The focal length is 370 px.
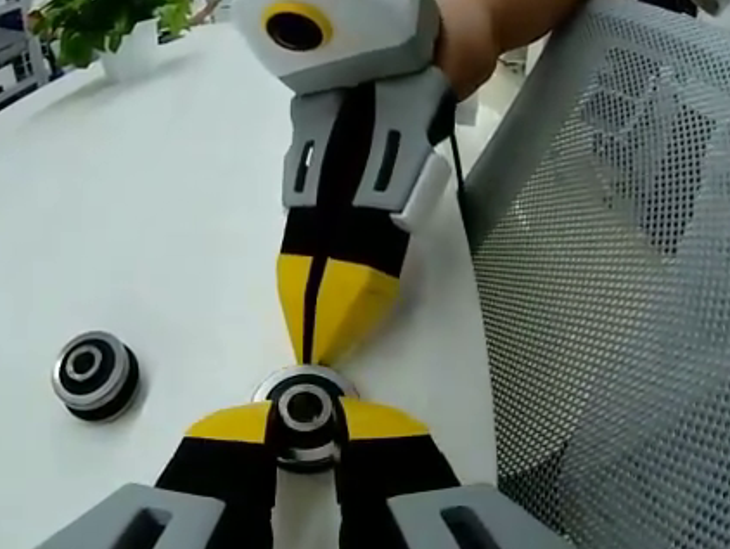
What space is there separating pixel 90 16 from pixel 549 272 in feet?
2.691

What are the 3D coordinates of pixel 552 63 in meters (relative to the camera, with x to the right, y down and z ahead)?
(0.135, -0.139, 0.198)

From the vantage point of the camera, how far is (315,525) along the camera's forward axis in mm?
109

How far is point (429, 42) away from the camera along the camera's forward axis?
0.400 feet

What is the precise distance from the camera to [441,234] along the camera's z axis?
0.759 ft

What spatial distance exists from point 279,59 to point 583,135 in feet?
0.587

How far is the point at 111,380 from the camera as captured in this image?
0.121 meters

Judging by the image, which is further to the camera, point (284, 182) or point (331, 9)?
point (284, 182)

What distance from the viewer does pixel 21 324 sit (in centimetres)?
14.8

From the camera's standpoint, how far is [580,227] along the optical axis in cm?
17.9

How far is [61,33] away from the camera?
414mm

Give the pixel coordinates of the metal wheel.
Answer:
(305, 409)

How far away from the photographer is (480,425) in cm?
14.1

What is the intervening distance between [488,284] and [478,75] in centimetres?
12.9

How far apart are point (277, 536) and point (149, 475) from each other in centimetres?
5.6

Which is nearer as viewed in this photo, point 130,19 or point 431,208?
point 431,208

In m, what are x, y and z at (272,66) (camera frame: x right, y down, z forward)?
(-0.038, -0.089, 0.137)

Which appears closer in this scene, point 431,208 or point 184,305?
point 431,208
